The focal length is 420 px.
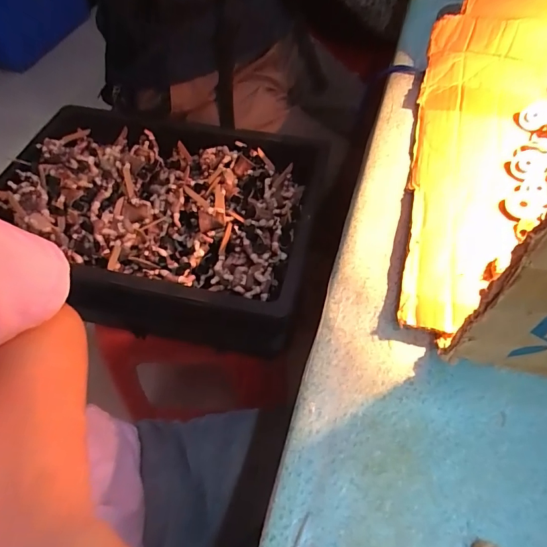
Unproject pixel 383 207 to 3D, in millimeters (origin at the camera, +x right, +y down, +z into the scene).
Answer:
(98, -59, 370)

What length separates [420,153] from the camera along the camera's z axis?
0.396 meters

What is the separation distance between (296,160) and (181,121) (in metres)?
0.199

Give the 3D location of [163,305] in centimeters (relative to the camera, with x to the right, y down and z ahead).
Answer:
(-13.3, 3.9, 51.4)

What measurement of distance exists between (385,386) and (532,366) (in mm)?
94

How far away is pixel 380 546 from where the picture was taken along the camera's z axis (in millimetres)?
233

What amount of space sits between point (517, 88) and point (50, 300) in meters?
0.466

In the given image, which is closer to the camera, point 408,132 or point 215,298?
point 408,132

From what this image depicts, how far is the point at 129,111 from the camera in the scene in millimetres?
725

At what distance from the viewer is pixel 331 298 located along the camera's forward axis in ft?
1.053

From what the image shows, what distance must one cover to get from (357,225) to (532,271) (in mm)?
190

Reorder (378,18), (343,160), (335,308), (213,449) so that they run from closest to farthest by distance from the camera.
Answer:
(335,308) < (213,449) < (343,160) < (378,18)

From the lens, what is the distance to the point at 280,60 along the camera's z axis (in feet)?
2.429

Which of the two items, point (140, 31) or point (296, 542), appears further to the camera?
point (140, 31)

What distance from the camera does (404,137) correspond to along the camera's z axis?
1.378 ft

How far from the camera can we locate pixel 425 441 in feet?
0.859

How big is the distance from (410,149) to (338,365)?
9.26 inches

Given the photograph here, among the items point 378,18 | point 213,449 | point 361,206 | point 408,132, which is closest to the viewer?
point 361,206

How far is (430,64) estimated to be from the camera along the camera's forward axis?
0.463 meters

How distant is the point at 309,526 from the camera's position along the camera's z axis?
24.0 centimetres

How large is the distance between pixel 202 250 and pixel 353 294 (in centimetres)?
28.8

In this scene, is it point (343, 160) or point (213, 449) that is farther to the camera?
point (343, 160)

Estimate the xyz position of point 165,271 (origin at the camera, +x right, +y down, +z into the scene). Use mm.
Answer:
(-133, -3, 522)
